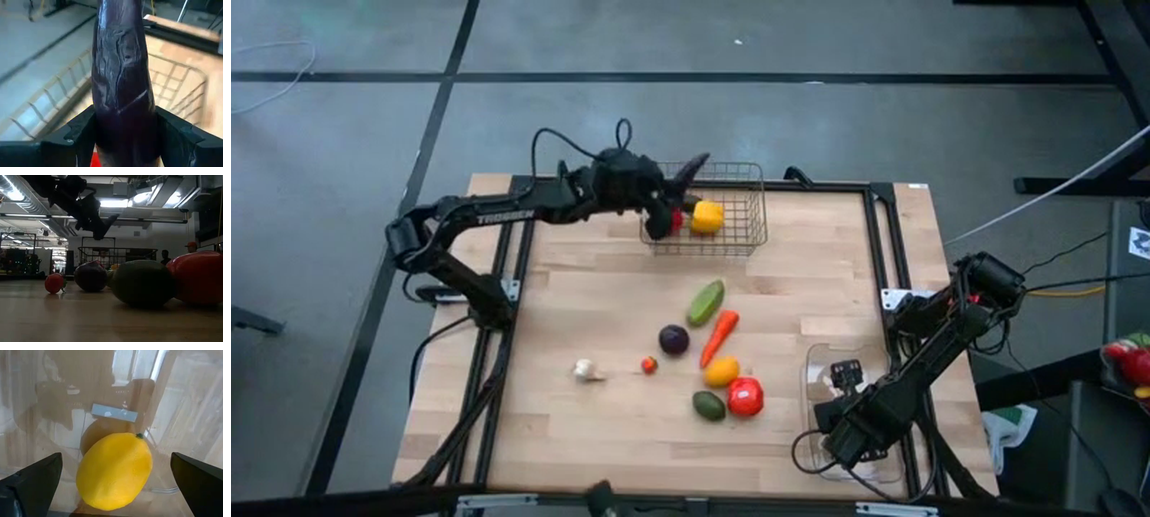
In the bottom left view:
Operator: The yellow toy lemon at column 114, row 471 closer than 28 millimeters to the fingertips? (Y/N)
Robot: Y.
